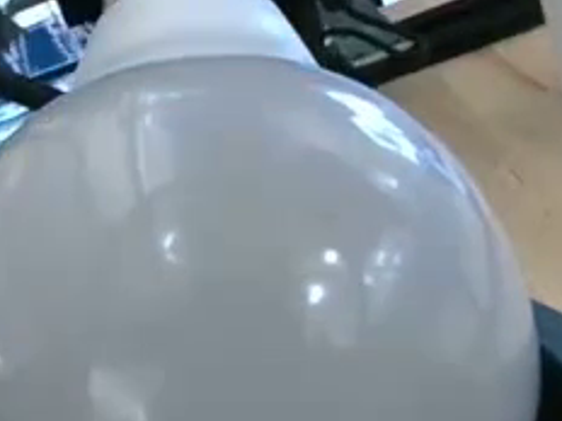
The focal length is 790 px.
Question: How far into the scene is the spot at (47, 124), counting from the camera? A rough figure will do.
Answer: 3 in from the camera.

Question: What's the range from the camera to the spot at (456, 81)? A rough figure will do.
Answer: It's roughly 23 in from the lens.

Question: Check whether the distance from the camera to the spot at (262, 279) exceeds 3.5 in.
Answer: No.

